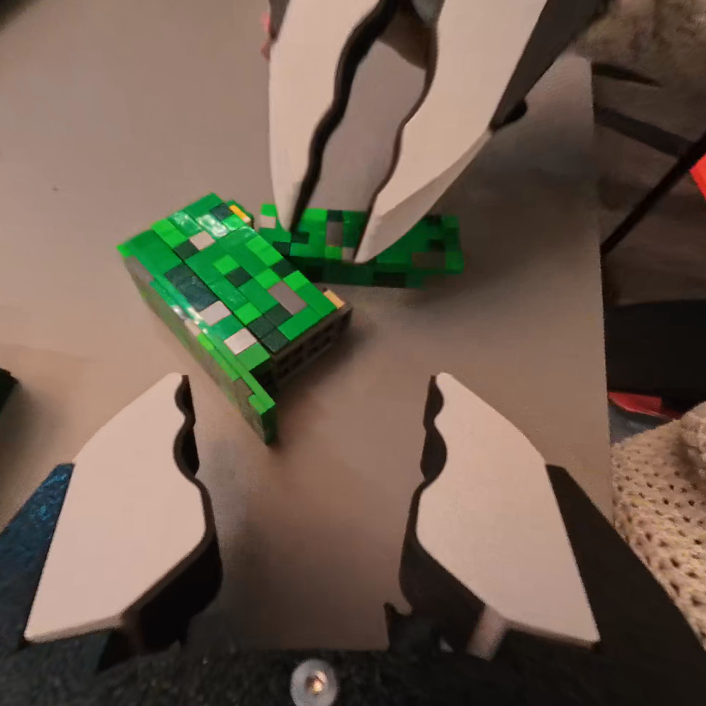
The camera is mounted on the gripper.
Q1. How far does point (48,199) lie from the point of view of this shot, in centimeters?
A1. Depth: 21.5 cm.

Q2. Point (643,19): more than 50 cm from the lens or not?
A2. no

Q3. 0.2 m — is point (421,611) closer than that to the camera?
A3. yes

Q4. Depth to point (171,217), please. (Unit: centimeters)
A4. Around 17.3 cm.

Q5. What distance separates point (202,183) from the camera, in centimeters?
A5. I'd estimate 23.4 cm.

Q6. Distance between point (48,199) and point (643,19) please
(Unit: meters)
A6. 0.289 m or so.

